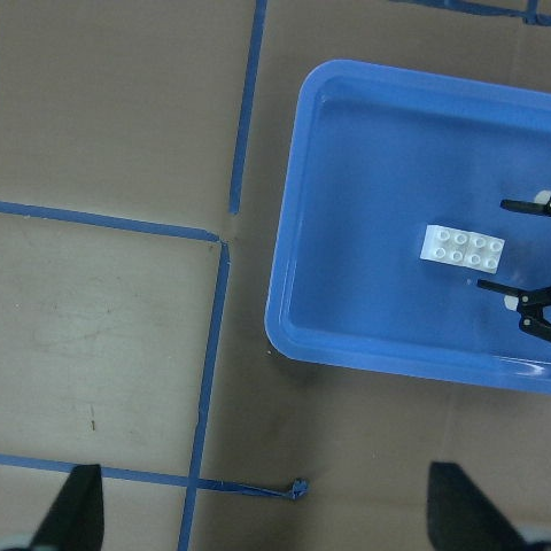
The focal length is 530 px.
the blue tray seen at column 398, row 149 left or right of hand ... Right
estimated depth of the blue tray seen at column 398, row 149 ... 0.50 m
